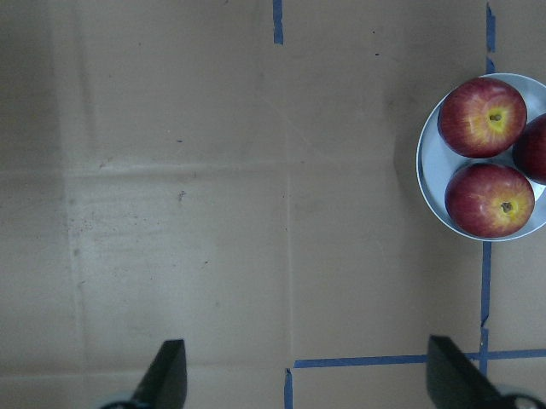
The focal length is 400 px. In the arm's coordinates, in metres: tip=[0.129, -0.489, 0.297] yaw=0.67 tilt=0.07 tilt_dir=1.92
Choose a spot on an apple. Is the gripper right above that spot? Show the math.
Apple: at (482, 117)
Going straight down, the gripper lands at: (282, 246)
Gap right in the picture ≈ 0.185 m
Gap up in the picture ≈ 0.128 m
Picture right, in the arm's axes = (cos(yaw), sin(yaw)) = (cos(0.67), sin(0.67)) = (0.784, 0.621)
Picture up, in the arm's axes = (-sin(yaw), cos(yaw)) = (-0.621, 0.784)
Move = gap right · picture right + gap up · picture up = 0.185 · (0.784, 0.621) + 0.128 · (-0.621, 0.784) = (0.066, 0.215) m
Goal = tip + move = (0.129, -0.489) + (0.066, 0.215) = (0.195, -0.274) m
Distance to move = √(0.066² + 0.215²) = 0.225 m
Lined up (within 0.02 m)? 0.225 ≥ 0.02, so no
